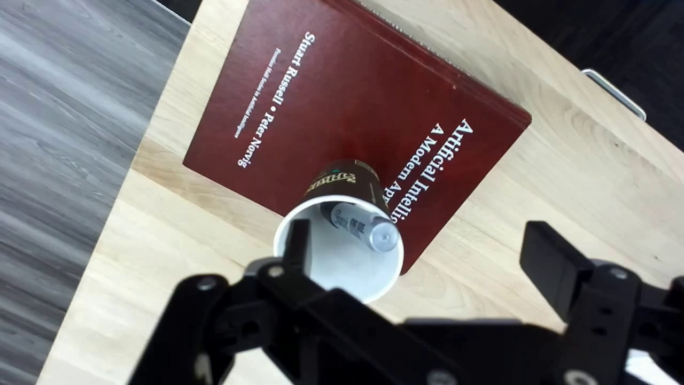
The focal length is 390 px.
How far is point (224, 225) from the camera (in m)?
0.43
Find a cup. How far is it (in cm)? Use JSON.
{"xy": [347, 182], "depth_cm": 28.0}
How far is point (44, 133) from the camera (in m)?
1.37
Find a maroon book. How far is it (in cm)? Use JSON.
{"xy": [320, 107], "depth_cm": 33.2}
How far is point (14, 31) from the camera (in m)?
1.22
